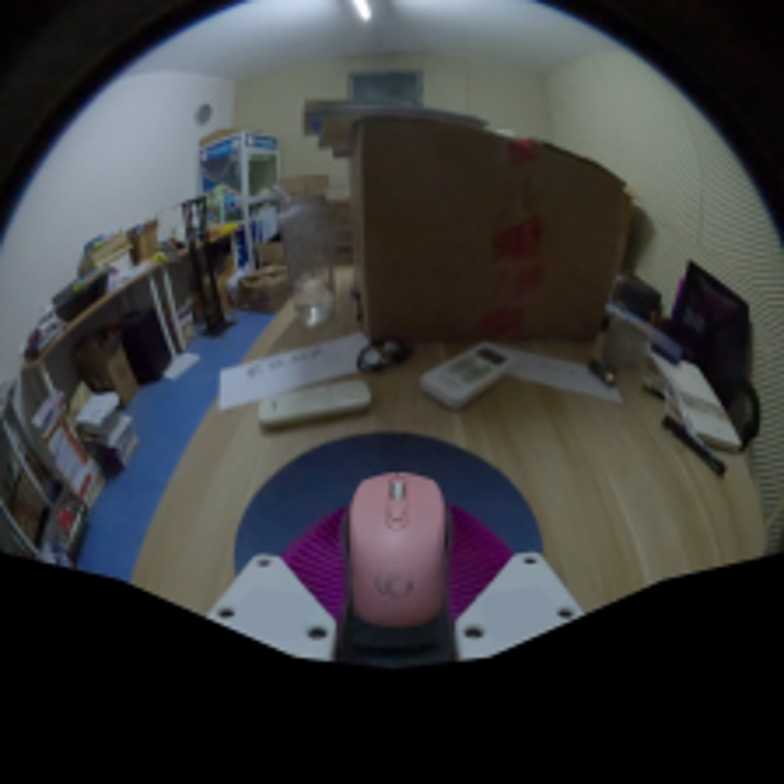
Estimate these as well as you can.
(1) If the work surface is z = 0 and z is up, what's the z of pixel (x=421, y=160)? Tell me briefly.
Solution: Its height is 0.254 metres.
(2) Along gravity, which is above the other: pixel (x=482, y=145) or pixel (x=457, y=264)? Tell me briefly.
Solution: Pixel (x=482, y=145) is higher.
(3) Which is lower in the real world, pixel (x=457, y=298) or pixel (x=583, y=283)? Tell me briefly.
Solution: Pixel (x=457, y=298) is lower.
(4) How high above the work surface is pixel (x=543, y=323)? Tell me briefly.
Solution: Its height is 0.032 metres.
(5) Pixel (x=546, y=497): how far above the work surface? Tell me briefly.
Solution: Its height is 0.000 metres.
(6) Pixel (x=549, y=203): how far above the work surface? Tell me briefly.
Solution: It's 0.220 metres up.
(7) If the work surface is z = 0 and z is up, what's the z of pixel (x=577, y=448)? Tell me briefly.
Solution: It's 0.000 metres up.
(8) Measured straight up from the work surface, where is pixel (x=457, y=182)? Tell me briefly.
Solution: It's 0.229 metres up.
